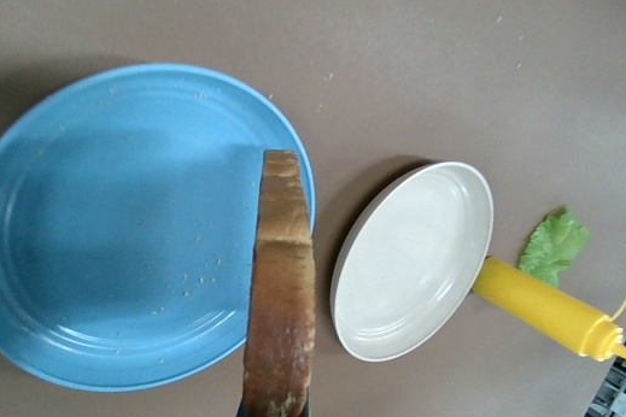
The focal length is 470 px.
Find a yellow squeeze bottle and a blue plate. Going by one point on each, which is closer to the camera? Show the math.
Yellow squeeze bottle: pixel (569, 321), depth ≈ 47.5 cm
Blue plate: pixel (109, 217), depth ≈ 25.9 cm
Compare the depths: 25.9 < 47.5
Closer to the camera: blue plate
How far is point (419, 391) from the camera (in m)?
0.601
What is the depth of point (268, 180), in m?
0.181
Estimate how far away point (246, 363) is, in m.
0.130
